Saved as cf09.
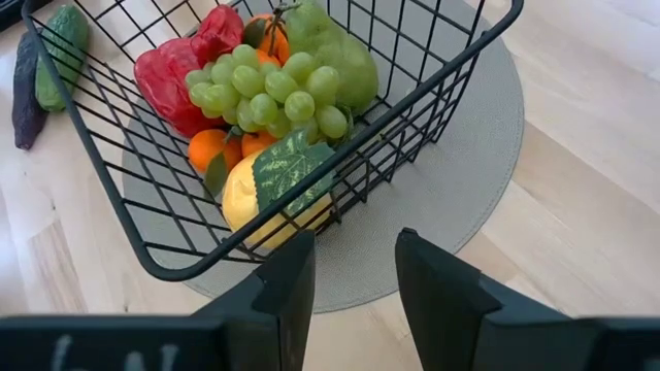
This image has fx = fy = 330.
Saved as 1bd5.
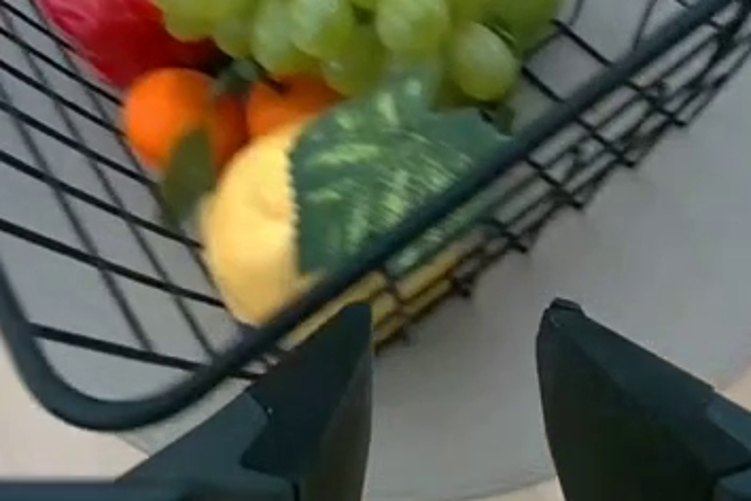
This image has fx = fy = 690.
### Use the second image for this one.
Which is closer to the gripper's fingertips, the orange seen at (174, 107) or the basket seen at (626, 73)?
basket

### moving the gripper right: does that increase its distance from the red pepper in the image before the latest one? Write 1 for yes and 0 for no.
1

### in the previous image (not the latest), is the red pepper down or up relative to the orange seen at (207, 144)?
up

